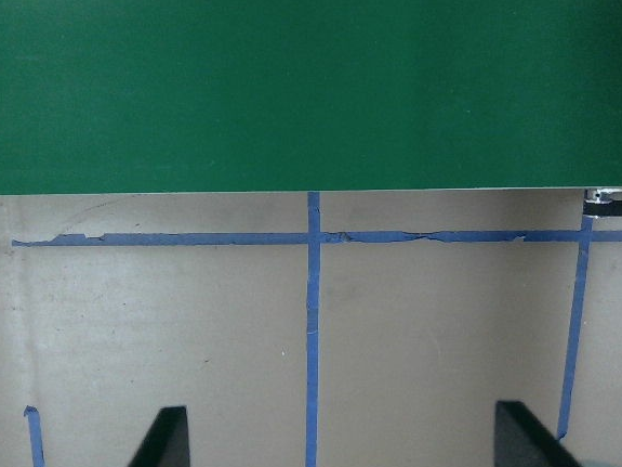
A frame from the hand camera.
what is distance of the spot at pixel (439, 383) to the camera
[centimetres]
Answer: About 45.6 cm.
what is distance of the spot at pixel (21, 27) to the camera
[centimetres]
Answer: About 31.1 cm.
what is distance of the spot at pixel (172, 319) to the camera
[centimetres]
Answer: About 42.8 cm.
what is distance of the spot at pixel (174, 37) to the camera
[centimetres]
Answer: About 31.8 cm.
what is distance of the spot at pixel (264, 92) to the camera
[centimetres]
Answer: About 32.8 cm.
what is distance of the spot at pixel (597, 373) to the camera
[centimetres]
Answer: About 46.4 cm.
